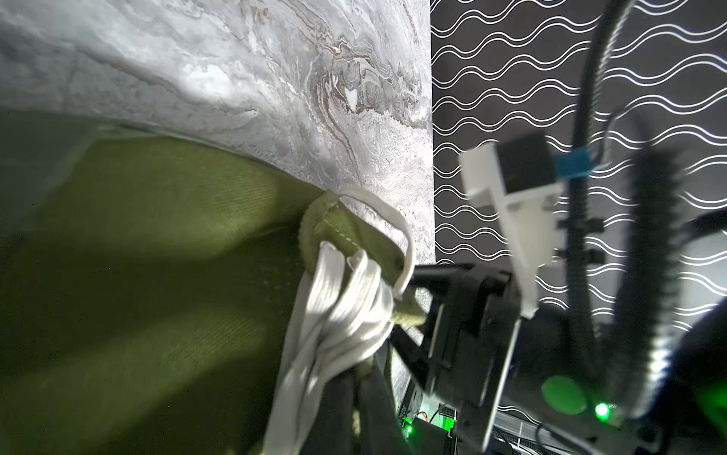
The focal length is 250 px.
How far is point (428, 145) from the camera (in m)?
0.446
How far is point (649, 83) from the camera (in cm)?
37.6
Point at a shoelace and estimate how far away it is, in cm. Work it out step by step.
Position in the image: (339, 326)
Edges: (292, 313), (379, 346)
Apparent size = sqrt((379 - 292)^2 + (346 - 313)^2) = 93 px
True size ≈ 3.1 cm
Distance = focal length * true size / apparent size = 250 * 3.1 / 93 = 8.3 cm
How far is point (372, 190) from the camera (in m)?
0.258
